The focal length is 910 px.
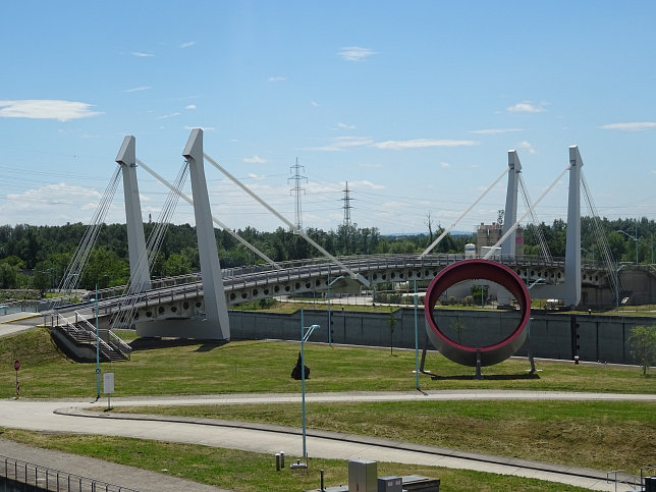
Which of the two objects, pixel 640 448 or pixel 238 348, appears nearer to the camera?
pixel 640 448

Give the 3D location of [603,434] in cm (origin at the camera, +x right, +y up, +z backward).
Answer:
(1122, -767, -3725)

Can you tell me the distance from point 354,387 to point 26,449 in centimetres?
1930

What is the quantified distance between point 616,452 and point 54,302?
177ft

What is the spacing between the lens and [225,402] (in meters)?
46.4

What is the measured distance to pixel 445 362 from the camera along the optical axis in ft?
214

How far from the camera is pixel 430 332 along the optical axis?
188 ft

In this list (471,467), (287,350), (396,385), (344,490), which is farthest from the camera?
(287,350)

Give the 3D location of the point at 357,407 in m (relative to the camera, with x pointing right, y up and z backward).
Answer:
(1.36, -7.60, -42.94)

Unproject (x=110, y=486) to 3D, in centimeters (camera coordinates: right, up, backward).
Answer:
(-728, -805, -3064)

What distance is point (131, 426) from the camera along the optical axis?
40938 millimetres

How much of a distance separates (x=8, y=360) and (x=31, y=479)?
31122 mm

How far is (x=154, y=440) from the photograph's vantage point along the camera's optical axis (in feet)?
124

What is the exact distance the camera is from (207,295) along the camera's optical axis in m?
78.9

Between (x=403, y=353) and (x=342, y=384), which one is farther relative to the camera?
(x=403, y=353)

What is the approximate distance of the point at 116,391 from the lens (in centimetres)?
5081

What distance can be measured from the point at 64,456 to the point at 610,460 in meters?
21.0

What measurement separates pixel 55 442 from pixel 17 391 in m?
13.4

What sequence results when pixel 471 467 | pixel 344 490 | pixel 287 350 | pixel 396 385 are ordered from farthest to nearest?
pixel 287 350 → pixel 396 385 → pixel 471 467 → pixel 344 490

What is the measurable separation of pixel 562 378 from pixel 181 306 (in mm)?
36325

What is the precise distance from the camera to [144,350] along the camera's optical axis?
74375 mm

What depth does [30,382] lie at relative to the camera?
54594 mm

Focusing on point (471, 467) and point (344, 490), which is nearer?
point (344, 490)
